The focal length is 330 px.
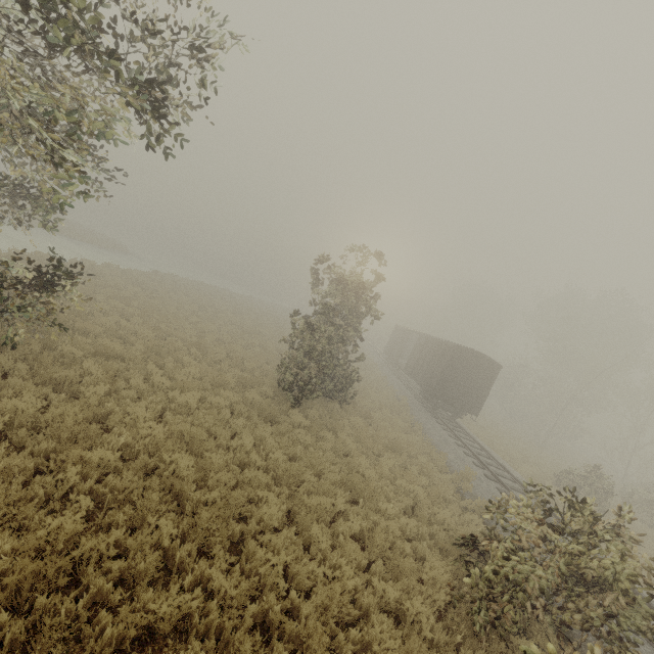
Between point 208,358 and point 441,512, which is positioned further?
point 208,358

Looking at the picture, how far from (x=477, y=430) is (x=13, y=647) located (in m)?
25.8

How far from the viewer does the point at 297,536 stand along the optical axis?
268 inches

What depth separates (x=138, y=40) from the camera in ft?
17.2

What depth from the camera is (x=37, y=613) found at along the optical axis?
365 centimetres

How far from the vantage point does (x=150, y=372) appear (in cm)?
1123

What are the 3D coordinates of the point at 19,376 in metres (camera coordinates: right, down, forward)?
(-7.20, 1.16, 7.67)

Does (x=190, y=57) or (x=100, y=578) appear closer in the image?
(x=100, y=578)

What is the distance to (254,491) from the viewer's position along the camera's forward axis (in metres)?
7.39

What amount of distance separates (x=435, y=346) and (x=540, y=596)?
60.7ft

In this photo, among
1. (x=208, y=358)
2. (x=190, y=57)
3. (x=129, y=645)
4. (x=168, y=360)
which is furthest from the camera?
(x=208, y=358)

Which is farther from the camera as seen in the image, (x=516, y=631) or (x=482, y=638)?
(x=516, y=631)

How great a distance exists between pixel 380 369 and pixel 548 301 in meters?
24.2

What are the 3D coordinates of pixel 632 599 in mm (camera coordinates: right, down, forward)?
(5087, 4541, 5453)

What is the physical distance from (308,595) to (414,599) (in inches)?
74.2

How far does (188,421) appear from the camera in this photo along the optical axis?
8820mm

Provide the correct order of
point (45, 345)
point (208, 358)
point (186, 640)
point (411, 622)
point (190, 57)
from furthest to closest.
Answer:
point (208, 358) → point (45, 345) → point (411, 622) → point (190, 57) → point (186, 640)

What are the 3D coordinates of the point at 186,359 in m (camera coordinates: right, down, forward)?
(-5.36, 1.23, 12.48)

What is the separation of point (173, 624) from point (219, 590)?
2.84 ft
